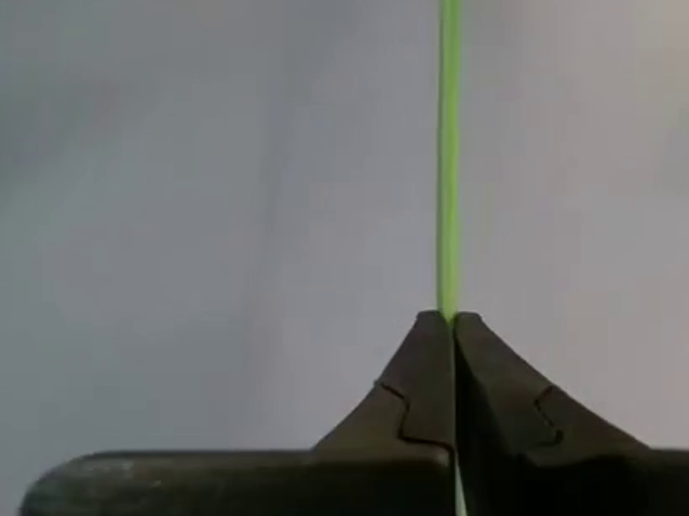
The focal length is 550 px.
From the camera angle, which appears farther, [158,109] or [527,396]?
[158,109]

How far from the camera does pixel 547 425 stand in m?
0.062

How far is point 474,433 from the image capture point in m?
0.079

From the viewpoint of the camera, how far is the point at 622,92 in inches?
10.18

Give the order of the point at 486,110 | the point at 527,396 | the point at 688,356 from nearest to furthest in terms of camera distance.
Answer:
the point at 527,396 → the point at 486,110 → the point at 688,356

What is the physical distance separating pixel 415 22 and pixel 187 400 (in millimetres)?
154

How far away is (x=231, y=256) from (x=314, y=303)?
2.9cm

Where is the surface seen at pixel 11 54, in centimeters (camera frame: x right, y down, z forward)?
(-8.3, -5.1, 14.3)

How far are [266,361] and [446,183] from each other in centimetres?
9.1

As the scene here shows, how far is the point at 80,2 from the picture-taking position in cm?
15.2

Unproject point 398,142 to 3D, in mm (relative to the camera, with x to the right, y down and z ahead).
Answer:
(20, -41, 192)

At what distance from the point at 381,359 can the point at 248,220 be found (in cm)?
6.1

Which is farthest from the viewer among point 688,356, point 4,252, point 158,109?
point 688,356

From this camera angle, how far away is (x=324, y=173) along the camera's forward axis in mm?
177

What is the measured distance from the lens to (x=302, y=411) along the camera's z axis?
0.162 metres

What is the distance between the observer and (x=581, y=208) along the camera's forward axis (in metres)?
0.231

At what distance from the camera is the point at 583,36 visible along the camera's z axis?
0.823 feet

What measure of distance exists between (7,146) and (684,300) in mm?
281

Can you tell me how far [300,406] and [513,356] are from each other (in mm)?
92

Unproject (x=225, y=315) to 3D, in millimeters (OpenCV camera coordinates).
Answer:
(-32, 16, 157)

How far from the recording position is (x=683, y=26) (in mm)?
296

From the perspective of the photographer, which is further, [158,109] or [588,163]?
[588,163]
